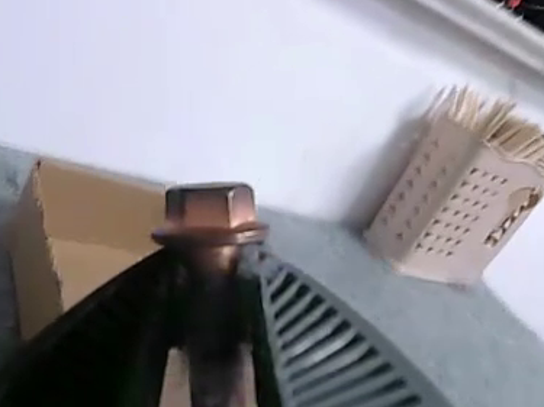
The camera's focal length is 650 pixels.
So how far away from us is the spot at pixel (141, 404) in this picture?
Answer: 0.096 meters.
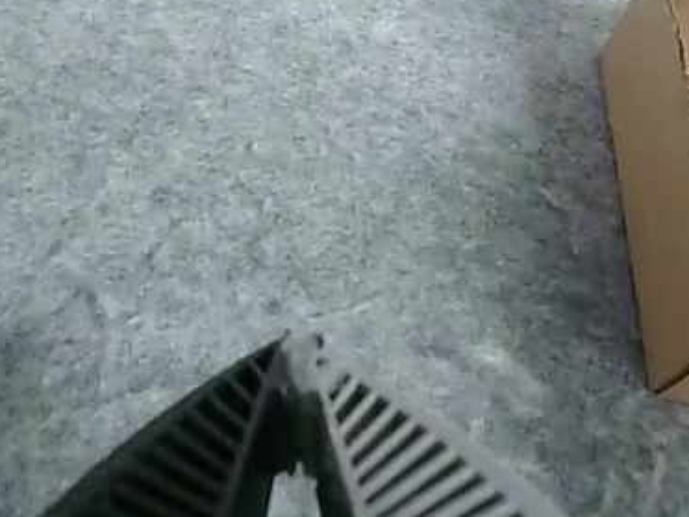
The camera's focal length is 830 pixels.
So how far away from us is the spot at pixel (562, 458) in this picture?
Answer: 0.222 meters.
